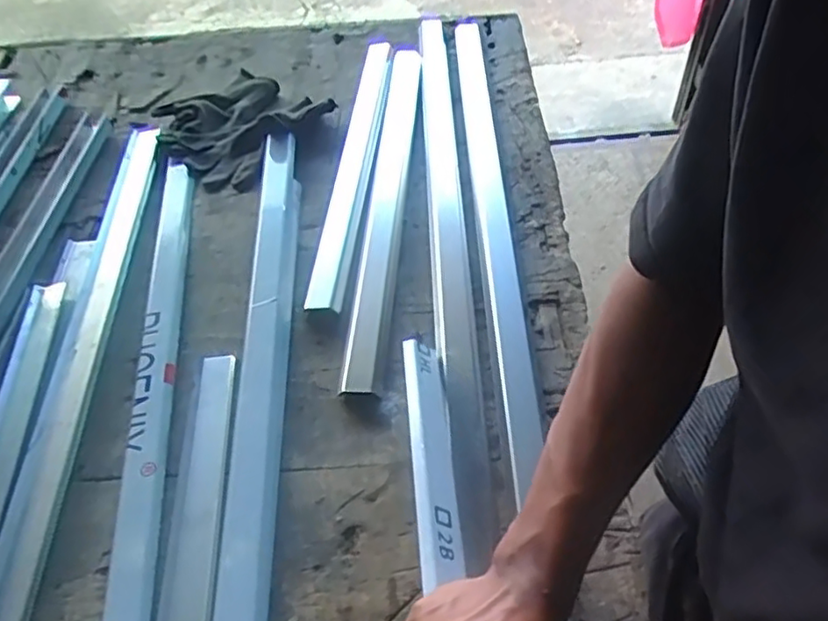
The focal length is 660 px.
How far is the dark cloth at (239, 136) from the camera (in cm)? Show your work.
Endpoints: (207, 192), (309, 98)
Real size ≈ 20.2 cm
Size in the image = √((309 - 207)² + (192 - 98)²) = 139 px
Distance from the camera = focal length · real size / size in the image = 660 · 20.2 / 139 = 95.9 cm
